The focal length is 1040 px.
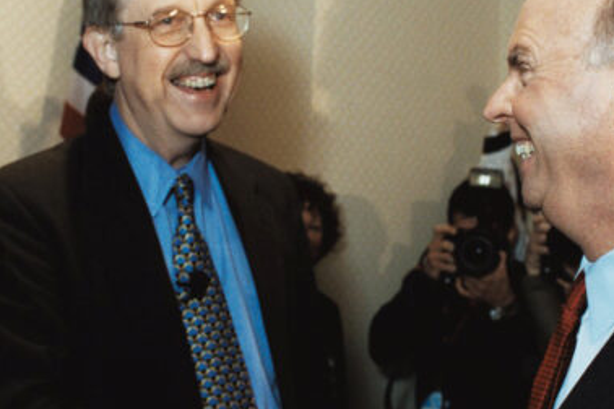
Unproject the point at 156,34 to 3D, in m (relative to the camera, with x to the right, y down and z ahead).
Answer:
(-0.24, -0.27, 1.70)

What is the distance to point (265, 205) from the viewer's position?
5.98 feet

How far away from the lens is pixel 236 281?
170cm

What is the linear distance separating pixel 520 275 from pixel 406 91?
0.83m

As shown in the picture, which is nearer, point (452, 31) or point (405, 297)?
point (405, 297)

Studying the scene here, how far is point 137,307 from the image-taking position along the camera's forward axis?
153 centimetres

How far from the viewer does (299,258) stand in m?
1.86

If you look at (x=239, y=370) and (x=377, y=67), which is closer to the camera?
(x=239, y=370)

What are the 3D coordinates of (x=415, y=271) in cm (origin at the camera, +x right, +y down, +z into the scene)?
(30, 19, 287)

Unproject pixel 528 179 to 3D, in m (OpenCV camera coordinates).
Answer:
(0.27, -0.03, 1.25)

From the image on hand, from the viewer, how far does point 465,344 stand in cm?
266

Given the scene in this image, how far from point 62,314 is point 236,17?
0.60 m

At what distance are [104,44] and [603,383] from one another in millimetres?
1055

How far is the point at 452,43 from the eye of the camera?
11.3 ft

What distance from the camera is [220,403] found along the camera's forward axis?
61.6 inches

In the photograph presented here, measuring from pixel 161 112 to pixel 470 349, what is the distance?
127 centimetres

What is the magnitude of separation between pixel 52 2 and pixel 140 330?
179cm

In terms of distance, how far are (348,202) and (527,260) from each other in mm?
591

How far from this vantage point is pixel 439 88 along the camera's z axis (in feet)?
11.1

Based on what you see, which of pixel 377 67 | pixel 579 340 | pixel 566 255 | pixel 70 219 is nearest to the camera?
pixel 579 340

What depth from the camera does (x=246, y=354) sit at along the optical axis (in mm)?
1661

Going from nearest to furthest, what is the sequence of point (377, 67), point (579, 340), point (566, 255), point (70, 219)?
point (579, 340), point (70, 219), point (566, 255), point (377, 67)

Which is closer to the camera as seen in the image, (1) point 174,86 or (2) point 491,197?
(1) point 174,86
